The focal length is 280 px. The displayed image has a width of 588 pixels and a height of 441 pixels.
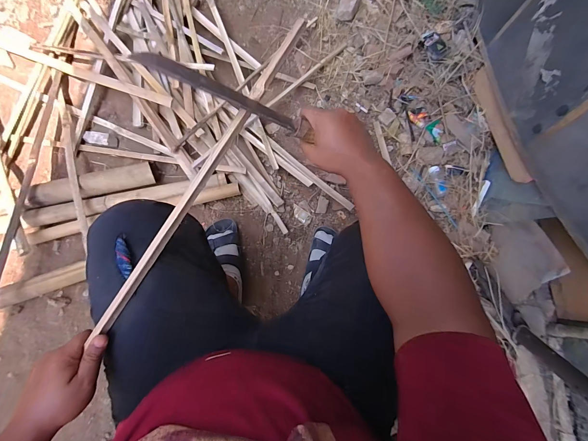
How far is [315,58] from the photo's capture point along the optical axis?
39.41 inches

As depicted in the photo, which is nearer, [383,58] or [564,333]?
[564,333]

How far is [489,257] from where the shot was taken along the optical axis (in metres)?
0.809

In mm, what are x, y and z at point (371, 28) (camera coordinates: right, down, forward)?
(287, -714, 1020)

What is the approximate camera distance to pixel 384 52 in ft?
3.228

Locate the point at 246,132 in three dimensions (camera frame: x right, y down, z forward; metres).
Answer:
(-0.154, -0.285, 0.893)

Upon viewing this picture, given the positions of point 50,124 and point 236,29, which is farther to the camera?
point 236,29

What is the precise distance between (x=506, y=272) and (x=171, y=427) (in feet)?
3.021

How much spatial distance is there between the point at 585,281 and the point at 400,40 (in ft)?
2.981

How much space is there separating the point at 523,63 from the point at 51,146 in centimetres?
144.9

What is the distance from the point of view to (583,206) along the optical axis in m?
0.623

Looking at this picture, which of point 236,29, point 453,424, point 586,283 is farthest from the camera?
point 236,29

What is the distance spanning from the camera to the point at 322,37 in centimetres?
103.9

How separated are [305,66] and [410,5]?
18.47 inches

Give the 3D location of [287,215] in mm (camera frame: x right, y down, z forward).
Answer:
(-19, -17, 862)

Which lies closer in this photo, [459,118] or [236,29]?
[459,118]

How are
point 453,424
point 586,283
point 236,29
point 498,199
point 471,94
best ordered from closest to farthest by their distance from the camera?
point 453,424 → point 586,283 → point 498,199 → point 471,94 → point 236,29

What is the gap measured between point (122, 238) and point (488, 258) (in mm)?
908

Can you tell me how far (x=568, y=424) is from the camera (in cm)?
76.0

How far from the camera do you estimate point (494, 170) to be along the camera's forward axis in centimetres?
84.1

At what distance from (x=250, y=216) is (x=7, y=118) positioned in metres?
0.924

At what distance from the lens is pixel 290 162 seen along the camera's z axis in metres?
0.865

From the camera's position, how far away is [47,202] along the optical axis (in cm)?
82.5
